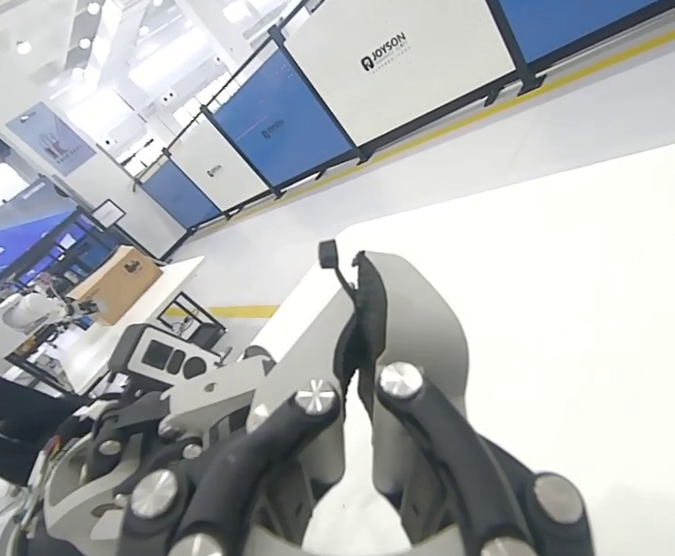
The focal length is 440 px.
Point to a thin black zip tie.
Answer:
[328,255]

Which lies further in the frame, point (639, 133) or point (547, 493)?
point (639, 133)

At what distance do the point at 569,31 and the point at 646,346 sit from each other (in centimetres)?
244.2

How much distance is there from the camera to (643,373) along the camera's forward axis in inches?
9.26

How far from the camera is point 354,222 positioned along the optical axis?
2.530 m

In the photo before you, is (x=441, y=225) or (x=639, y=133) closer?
(x=441, y=225)

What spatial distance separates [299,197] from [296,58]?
42.21 inches

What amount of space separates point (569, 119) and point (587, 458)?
6.439ft

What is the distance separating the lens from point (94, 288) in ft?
5.612

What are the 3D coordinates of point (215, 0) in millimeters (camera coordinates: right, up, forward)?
(-1381, 3261, 5079)

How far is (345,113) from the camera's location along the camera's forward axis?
10.494 feet

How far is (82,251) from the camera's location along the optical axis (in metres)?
4.000

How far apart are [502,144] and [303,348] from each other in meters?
2.198

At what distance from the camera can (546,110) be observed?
1967 mm

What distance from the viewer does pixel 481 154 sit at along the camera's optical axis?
2084 mm

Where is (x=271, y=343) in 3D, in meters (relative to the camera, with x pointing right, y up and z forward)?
(-0.086, -0.095, 0.598)

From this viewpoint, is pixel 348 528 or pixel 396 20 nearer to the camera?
pixel 348 528

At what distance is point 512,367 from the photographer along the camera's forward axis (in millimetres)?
301
